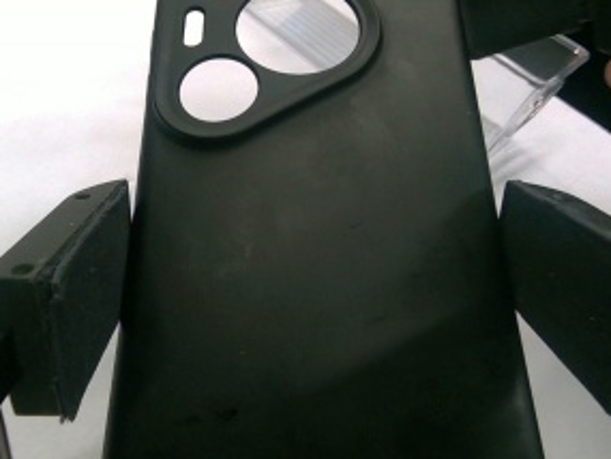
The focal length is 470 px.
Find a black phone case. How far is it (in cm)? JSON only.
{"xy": [318, 344], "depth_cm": 8.2}
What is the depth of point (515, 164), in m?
0.322
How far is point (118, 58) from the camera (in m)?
0.267
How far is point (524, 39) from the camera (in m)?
0.161
